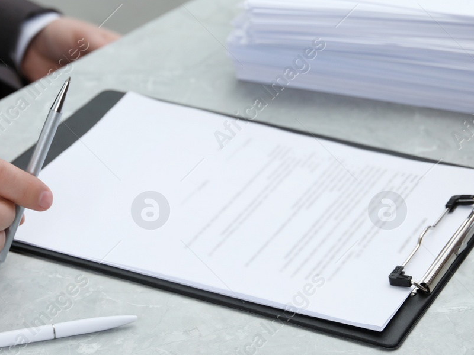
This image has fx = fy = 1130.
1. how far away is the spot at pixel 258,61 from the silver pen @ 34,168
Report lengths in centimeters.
24.8
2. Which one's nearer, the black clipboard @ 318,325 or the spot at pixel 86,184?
black clipboard @ 318,325
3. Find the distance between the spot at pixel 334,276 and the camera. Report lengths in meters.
0.688
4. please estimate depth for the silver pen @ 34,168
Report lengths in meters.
0.724
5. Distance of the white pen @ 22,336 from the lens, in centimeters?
66.5
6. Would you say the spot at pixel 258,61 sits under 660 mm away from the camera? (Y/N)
N
